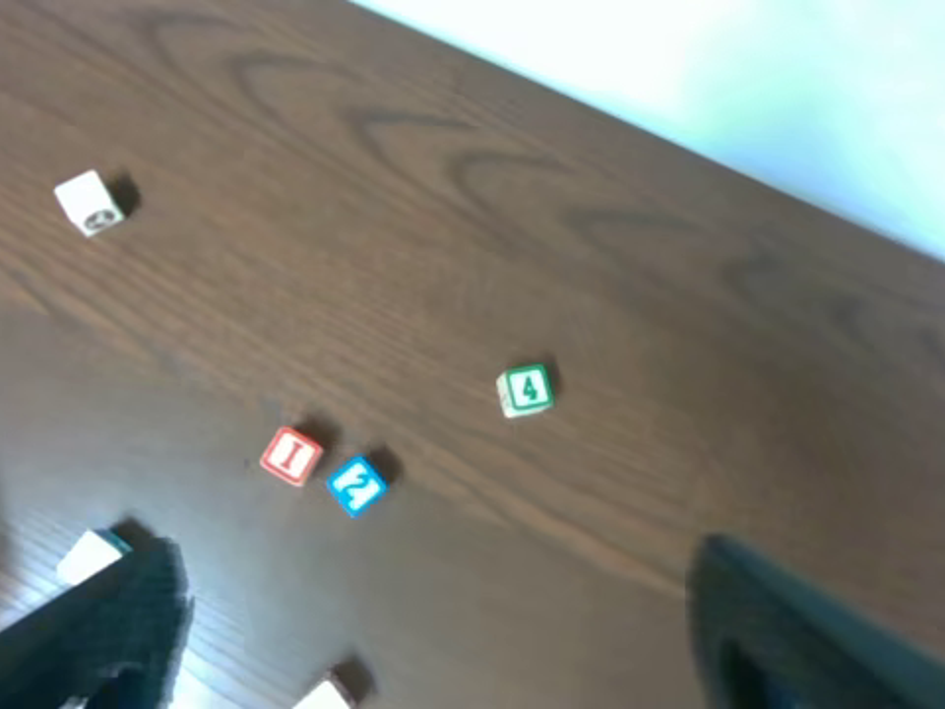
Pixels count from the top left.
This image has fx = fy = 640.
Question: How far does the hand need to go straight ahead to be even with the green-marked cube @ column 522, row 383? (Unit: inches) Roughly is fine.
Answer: 13 inches

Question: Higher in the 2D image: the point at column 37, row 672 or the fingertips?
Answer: the fingertips

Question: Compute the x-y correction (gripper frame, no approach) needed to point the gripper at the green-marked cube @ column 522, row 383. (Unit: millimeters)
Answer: right by 65 millimeters; down by 136 millimeters

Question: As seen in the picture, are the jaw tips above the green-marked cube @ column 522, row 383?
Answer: no

